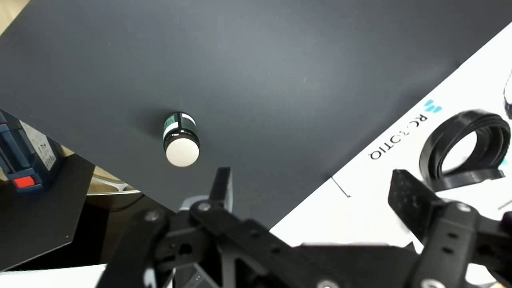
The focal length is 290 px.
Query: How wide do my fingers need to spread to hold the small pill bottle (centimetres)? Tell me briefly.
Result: Best guess: 6.2 cm.
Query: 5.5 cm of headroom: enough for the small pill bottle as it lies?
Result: no
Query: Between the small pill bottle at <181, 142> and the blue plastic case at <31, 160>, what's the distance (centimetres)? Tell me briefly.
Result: Roughly 87.1 cm in a straight line.
